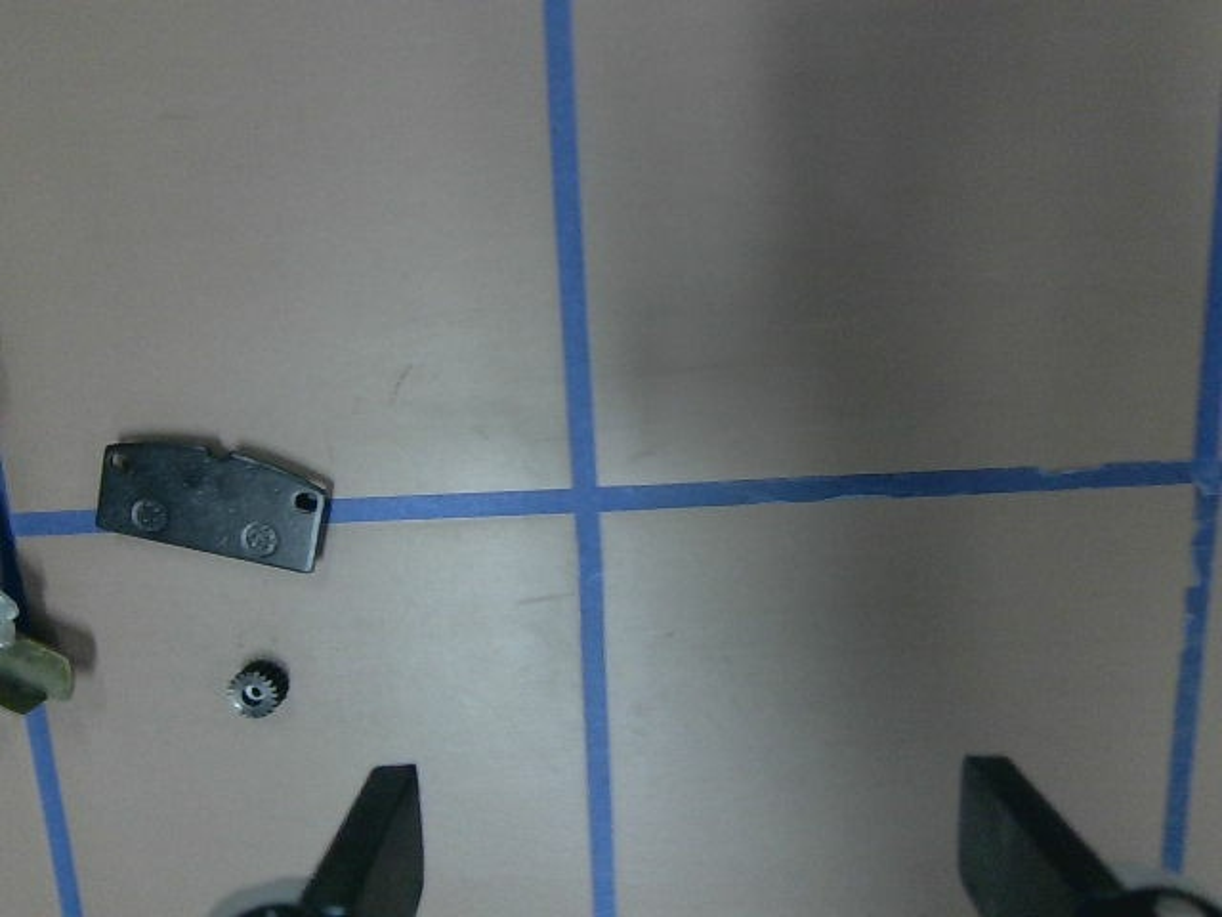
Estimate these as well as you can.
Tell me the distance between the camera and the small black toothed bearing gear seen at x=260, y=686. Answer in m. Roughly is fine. 0.36
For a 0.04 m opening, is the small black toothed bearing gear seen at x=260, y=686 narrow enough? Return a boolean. true
